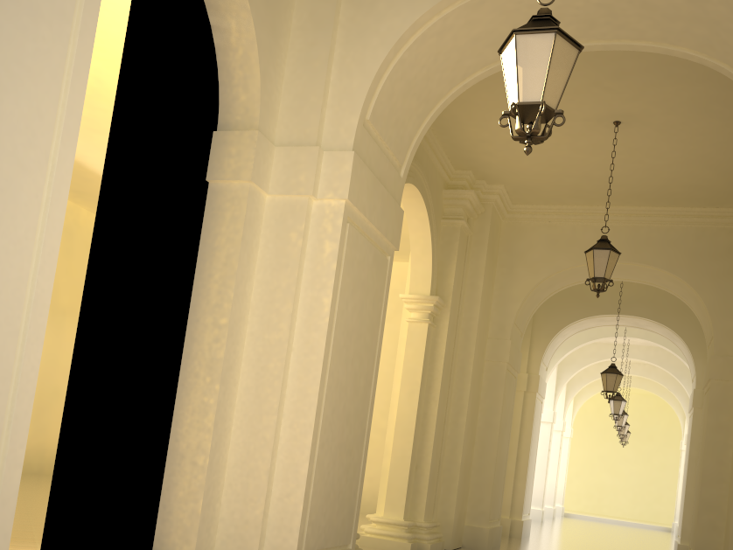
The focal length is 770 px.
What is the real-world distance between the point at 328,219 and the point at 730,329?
9.45m

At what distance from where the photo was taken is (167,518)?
6.07 meters

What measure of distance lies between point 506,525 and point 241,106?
13.9m

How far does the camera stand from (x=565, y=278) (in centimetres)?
1520

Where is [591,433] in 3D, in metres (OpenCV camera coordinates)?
(11.68, 8.12, 38.68)

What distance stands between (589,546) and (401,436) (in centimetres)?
805

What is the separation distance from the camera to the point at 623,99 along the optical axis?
1063 cm

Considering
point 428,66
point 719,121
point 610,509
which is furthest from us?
point 610,509

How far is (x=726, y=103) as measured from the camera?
10337 mm

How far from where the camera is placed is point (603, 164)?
41.7 feet

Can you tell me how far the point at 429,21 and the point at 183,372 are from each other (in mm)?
3718

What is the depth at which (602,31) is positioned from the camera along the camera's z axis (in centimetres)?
752

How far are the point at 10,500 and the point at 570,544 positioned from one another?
16772mm

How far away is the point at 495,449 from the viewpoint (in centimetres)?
1403

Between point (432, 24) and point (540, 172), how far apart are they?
6.69 m

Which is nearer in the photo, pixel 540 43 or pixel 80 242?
pixel 540 43

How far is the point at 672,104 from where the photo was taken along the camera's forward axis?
10.6 metres

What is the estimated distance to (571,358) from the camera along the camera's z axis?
27282 millimetres

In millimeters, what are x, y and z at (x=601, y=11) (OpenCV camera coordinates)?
(2099, -2315, 7246)

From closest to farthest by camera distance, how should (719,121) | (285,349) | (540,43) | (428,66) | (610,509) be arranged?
(540,43) < (285,349) < (428,66) < (719,121) < (610,509)

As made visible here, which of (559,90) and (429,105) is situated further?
(429,105)

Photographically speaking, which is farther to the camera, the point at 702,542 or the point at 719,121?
the point at 702,542

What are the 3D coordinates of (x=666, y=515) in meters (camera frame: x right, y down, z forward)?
(14.92, 11.84, 36.38)
